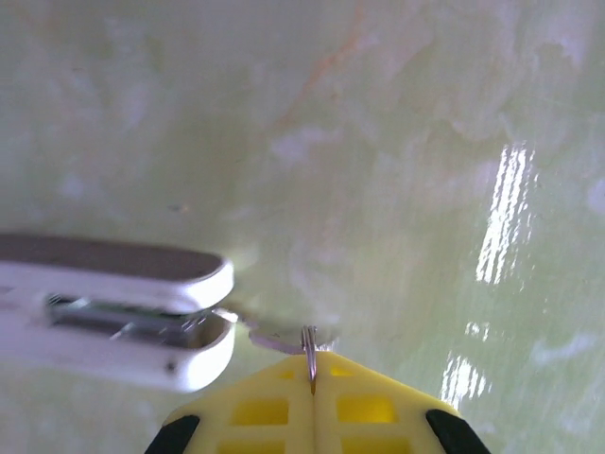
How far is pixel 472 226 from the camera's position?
11.3cm

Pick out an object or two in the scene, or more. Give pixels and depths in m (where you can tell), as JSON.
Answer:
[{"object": "key", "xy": [307, 348]}, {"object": "white fob", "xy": [123, 322], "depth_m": 0.123}]

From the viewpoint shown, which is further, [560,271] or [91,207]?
[91,207]

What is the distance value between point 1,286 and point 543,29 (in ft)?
0.575

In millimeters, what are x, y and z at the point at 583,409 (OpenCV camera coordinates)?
(92, 60, 121)

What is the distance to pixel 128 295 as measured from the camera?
0.108 meters

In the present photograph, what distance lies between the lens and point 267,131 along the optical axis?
118mm

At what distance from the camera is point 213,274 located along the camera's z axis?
114 mm

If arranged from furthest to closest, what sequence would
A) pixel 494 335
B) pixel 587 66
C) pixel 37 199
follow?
pixel 37 199 > pixel 494 335 > pixel 587 66

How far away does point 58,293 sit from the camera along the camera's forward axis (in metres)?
0.113

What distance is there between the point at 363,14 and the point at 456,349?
0.359 feet

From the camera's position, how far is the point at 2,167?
140 millimetres

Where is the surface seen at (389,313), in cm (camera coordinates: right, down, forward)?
(2.9, 2.9, 12.5)

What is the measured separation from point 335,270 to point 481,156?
2.26 inches

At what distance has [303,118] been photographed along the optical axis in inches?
4.50

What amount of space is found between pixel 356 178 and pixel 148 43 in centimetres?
7.9

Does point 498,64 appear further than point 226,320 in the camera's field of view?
No

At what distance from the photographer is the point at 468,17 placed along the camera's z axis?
0.099 m
